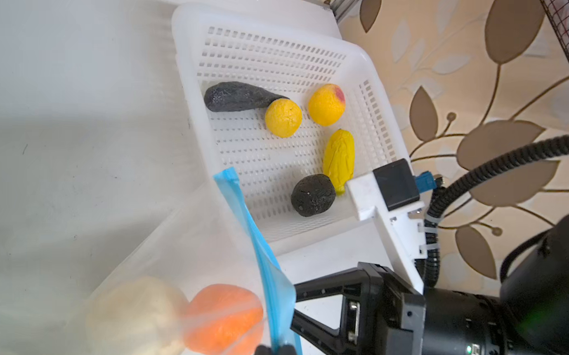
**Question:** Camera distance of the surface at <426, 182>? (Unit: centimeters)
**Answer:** 20.3

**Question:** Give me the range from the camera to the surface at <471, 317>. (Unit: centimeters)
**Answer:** 17.7

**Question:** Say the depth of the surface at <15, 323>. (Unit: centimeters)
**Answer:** 21.3

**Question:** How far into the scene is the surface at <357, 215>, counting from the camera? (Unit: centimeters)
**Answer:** 20.2

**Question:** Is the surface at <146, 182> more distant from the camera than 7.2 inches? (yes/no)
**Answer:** Yes.

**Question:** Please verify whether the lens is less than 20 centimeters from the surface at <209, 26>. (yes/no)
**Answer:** No.

